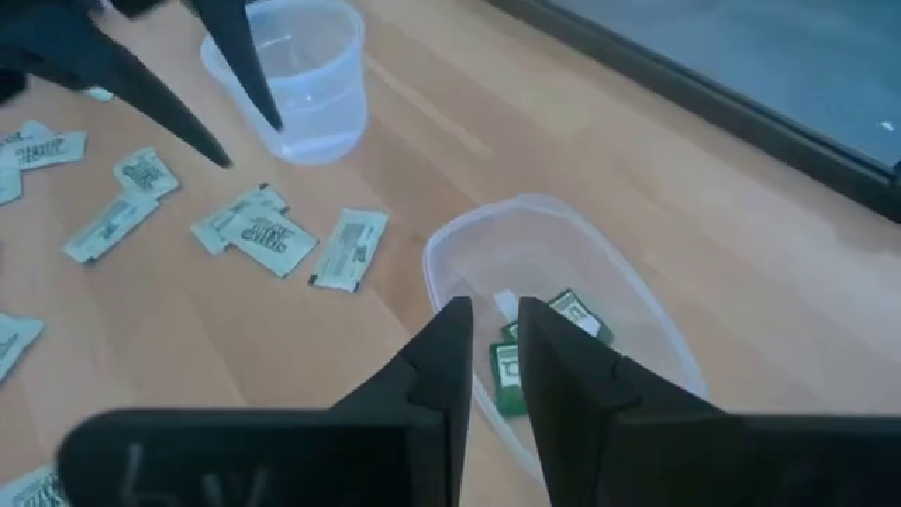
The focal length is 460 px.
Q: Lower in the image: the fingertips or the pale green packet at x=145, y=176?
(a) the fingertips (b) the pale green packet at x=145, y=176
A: a
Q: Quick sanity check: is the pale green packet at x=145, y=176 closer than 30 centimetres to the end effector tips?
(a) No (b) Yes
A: a
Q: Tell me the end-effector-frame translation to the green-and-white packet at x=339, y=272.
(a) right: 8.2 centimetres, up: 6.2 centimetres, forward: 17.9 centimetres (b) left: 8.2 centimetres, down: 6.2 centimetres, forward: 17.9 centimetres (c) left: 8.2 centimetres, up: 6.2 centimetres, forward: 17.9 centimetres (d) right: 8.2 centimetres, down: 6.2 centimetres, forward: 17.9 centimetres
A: b
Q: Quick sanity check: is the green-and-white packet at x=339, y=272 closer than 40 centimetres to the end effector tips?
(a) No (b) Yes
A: b
